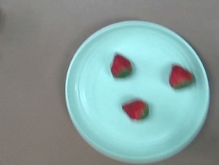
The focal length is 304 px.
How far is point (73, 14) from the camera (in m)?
0.442
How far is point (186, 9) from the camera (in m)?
0.409
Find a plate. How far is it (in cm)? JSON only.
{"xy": [95, 118], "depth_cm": 45.8}
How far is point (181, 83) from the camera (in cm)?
40.1
